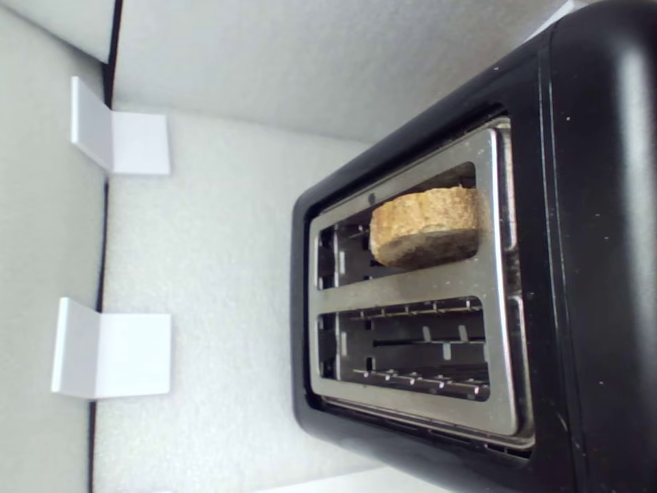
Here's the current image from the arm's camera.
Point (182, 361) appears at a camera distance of 41cm.
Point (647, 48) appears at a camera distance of 17cm.
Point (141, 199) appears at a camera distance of 45cm.
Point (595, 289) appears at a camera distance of 18cm.
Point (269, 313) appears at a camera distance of 46cm.
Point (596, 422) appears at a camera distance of 17cm.
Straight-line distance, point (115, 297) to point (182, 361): 7cm.
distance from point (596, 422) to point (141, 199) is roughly 39cm
